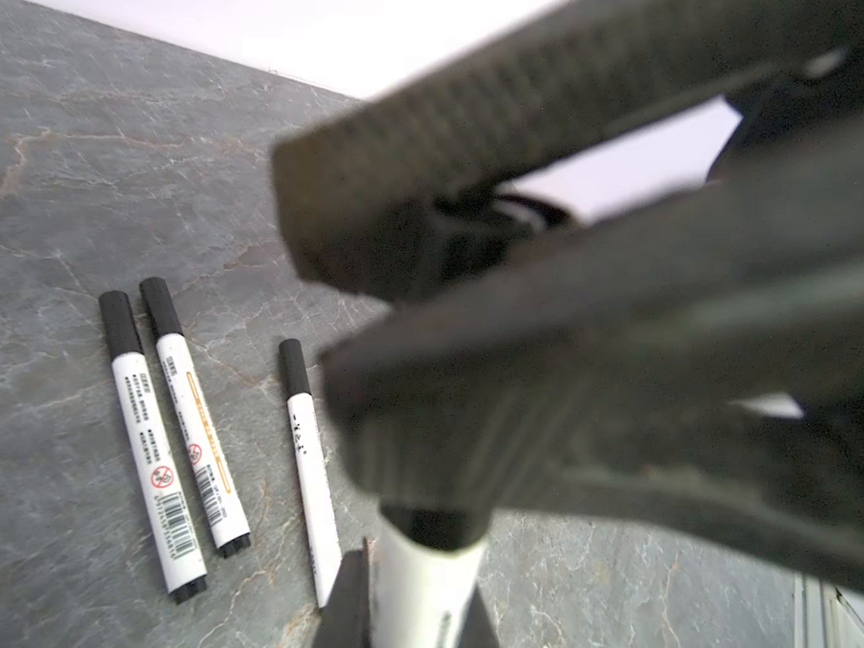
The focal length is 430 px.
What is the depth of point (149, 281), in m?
0.226
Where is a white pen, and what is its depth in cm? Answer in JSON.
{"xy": [179, 553], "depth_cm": 16.9}
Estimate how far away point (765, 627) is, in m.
0.404
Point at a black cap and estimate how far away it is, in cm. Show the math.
Position in the image: (115, 303)
Opposite edges: (111, 291), (126, 353)
Apparent size = sqrt((126 - 111)^2 + (353 - 291)^2) = 64 px
Real size ≈ 3.2 cm
Distance from the camera = focal length * real size / apparent size = 430 * 3.2 / 64 = 21.5 cm
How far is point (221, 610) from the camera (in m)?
0.178
